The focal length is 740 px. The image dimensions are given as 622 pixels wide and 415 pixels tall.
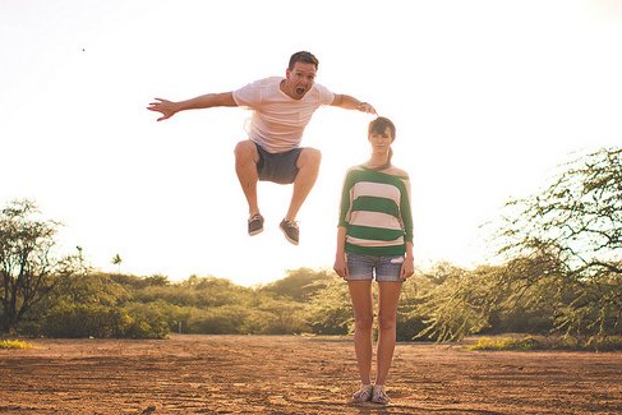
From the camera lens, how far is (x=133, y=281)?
38.9m

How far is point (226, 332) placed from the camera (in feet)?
89.3

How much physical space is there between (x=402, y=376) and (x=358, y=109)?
3.34 metres

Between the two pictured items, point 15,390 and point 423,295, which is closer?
point 15,390

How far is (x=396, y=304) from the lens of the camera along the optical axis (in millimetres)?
5942

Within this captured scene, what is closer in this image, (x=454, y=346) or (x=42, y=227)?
(x=454, y=346)

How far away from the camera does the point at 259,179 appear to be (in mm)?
6703

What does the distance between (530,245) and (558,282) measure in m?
0.89

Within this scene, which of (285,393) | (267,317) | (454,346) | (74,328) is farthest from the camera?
(267,317)

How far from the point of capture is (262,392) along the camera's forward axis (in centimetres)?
632

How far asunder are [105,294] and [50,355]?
12254 mm

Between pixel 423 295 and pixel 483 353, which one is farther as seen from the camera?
pixel 423 295

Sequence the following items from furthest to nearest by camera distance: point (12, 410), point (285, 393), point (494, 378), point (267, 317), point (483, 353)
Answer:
point (267, 317) > point (483, 353) > point (494, 378) > point (285, 393) > point (12, 410)

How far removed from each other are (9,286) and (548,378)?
2155 centimetres

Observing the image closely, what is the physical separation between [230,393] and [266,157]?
2.05 meters

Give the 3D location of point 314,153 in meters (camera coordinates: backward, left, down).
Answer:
(-6.58, -0.03, -0.48)

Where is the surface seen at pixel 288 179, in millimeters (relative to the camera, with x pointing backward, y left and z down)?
(-6734, 210, -258)

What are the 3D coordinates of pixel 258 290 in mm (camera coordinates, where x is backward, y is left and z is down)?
(-40307, 2852, 4523)

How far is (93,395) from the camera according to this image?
20.1 ft

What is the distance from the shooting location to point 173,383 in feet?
23.3

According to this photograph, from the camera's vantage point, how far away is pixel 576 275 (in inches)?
569

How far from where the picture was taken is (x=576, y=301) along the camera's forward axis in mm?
14599

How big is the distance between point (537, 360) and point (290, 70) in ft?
23.9
